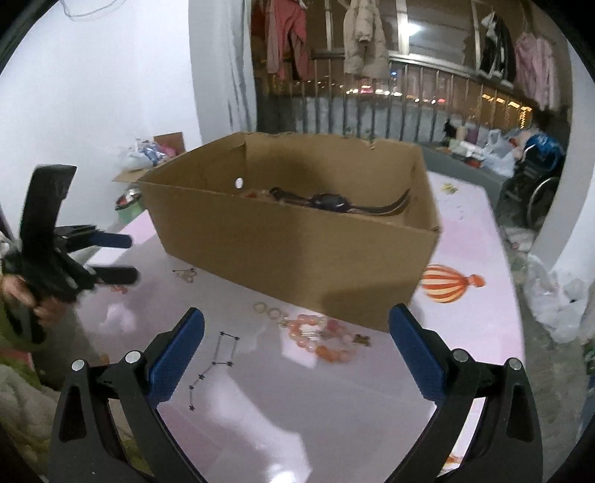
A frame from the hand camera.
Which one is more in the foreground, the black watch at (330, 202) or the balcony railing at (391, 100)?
black watch
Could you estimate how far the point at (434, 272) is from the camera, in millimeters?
235
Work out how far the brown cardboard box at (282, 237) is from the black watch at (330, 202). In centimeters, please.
20.4
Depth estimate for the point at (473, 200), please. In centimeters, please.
36.6
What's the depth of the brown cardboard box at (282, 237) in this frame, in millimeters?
161
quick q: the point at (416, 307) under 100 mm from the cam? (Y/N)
N
